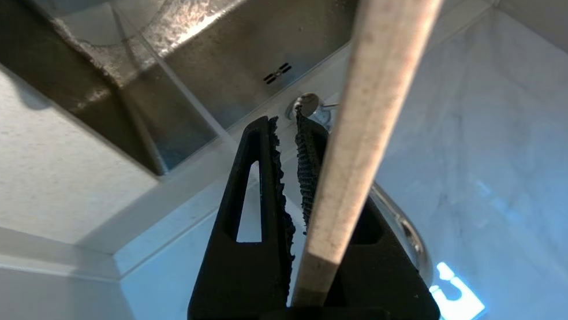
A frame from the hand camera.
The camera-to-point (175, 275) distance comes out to 60 cm.
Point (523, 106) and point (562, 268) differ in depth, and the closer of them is point (562, 268).
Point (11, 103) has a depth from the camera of 31 cm.
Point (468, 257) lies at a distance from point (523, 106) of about 27 cm.
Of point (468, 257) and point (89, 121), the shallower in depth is point (89, 121).
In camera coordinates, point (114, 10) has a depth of 53 cm.
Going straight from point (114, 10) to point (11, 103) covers 28 cm.
